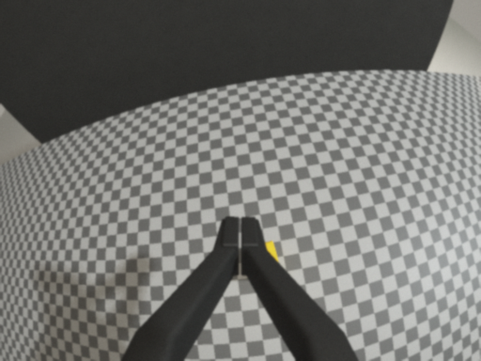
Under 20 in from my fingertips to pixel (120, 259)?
Yes

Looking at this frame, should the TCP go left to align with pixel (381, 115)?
No

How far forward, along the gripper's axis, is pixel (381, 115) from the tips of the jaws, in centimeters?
Around 18.1 cm

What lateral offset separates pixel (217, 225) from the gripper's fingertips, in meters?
Left 0.022 m

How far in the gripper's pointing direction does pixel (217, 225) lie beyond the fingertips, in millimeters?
Around 95 mm

